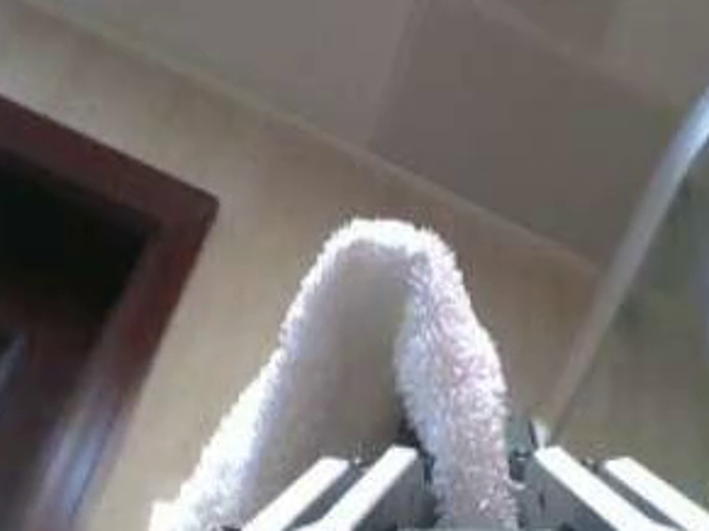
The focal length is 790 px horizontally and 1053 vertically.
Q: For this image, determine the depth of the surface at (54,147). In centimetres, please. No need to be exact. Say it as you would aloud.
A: One hundred eighteen centimetres.
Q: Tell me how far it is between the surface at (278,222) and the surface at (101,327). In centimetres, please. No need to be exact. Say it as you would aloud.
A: Twenty-eight centimetres.
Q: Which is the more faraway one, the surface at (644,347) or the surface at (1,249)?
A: The surface at (1,249).
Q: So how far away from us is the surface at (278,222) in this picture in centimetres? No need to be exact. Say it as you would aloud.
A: One hundred twenty-five centimetres.
